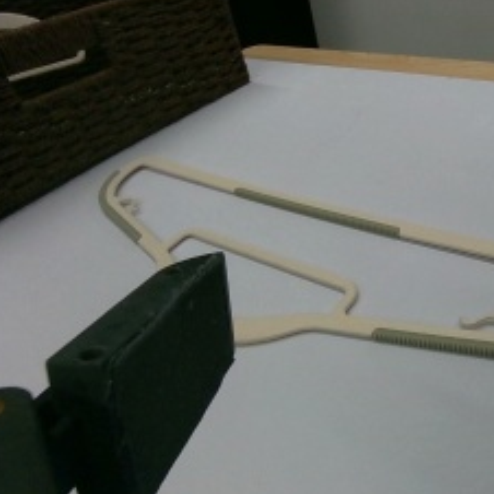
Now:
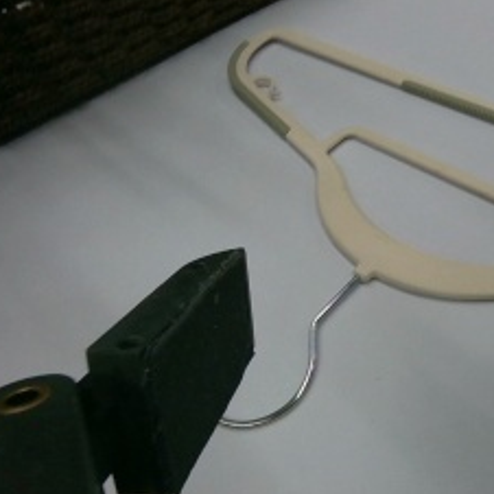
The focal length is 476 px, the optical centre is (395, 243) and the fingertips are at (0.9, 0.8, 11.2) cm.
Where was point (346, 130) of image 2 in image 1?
[185, 231]
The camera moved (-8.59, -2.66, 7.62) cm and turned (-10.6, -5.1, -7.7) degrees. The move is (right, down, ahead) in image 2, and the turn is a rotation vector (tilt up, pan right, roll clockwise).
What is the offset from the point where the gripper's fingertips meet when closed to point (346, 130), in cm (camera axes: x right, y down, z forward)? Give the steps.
Match in image 1: (185, 231)
Lens distortion: small
With the camera's turn undone = (185, 231) rotated by (10.6, 5.1, 7.7) degrees = (238, 118)
Shift in x = 238 − 346 = -108 px
Pixels from centre = 238 − 395 = -157 px
Depth = (focal length × move right − pixels from centre × move ahead) / shift = (476 × (-8.59) − (-157) × 7.62) / (-108) = (-4088.84 − (-1196.34)) / (-108) = -2892.5 / (-108) = 26.8 cm
Right of the camera = (x − centre x) × depth / focal length = (346 − 395) × 26.8 / 476 = -2.8 cm
Down from the camera = (y − centre y) × depth / focal length = (130 − 243) × 26.8 / 476 = -6.4 cm
From the fingertips = (right, down, depth) − fingertips = (-2.8, -6.4, 26.8) − (0.9, 0.8, 11.2) = (-3.7, -7.2, 15.6) cm
Between the fingers? no
